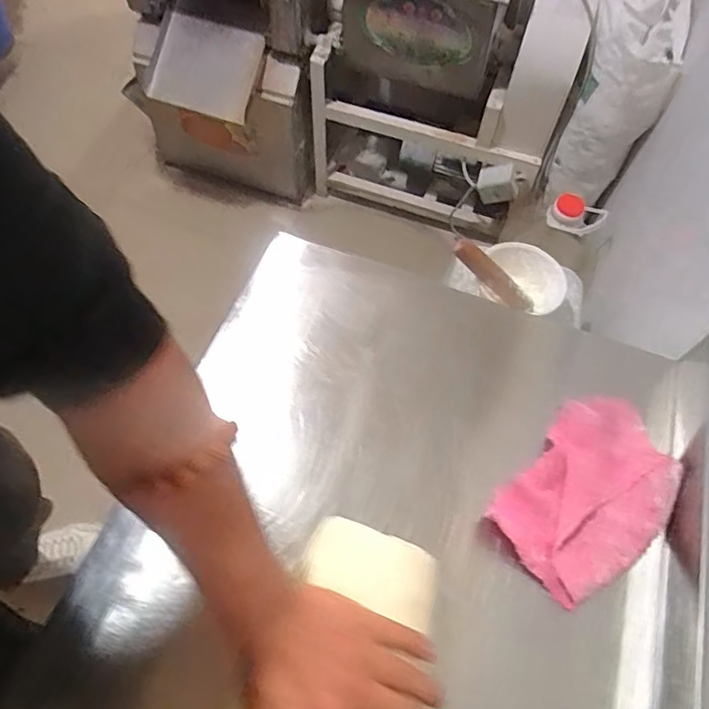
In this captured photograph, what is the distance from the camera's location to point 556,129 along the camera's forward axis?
1.490m

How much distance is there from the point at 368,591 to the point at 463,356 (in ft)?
1.086

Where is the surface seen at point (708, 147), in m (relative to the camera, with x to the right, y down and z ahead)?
(0.850, -0.495, 1.295)

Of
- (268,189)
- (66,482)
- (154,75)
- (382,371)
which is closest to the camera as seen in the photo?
(382,371)

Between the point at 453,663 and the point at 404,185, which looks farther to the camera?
the point at 404,185

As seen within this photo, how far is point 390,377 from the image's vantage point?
71.9 centimetres

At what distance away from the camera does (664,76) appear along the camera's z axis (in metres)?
1.231

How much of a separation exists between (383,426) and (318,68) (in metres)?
1.204

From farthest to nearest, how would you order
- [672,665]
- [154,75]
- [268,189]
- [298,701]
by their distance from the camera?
[268,189]
[154,75]
[672,665]
[298,701]

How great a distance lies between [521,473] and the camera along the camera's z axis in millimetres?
655

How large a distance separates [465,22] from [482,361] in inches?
36.99

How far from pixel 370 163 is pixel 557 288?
1040 mm

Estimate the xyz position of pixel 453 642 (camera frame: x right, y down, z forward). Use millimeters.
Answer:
(104, 301, 598)

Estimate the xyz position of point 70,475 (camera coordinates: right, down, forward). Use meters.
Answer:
(-0.664, 0.281, 1.348)

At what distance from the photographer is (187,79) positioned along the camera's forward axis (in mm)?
1532

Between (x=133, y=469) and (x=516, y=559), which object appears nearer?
(x=133, y=469)

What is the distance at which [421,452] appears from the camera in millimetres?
674

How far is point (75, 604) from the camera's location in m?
0.581

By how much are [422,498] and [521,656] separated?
18.3 cm

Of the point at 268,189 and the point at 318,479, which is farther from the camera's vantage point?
the point at 268,189

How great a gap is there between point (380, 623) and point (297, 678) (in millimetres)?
81

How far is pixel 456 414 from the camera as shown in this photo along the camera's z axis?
696mm

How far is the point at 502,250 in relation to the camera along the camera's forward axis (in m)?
1.149
